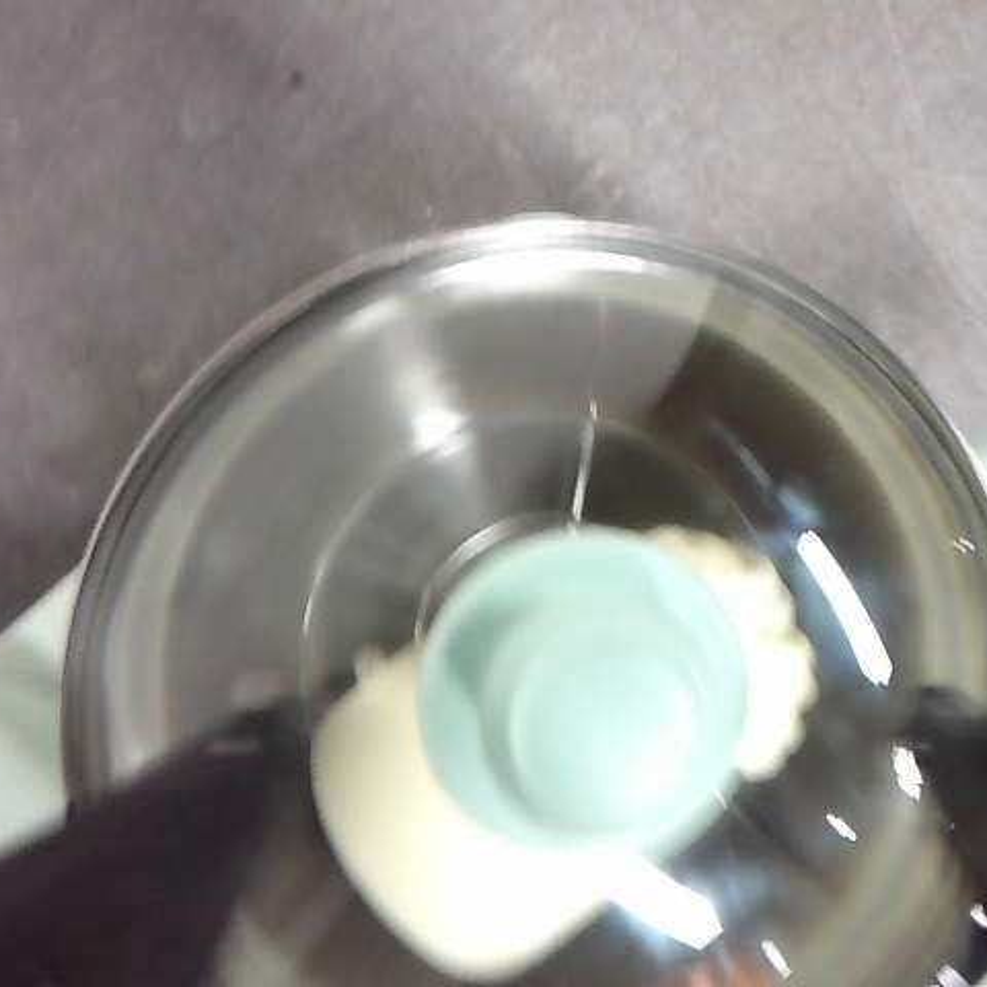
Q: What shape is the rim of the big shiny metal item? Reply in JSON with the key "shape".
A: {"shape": "round"}
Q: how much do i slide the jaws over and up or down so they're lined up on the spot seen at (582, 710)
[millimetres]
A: left: 4 millimetres / up: 8 millimetres
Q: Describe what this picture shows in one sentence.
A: A blurry view from above shows a light teal cup-like item and some cream-coloured things in or over a shiny round metal bowl or pan, with dark gripper fingers at the edges.
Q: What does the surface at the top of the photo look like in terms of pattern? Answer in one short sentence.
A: It is a mottled grey with uneven lighter and darker patches.
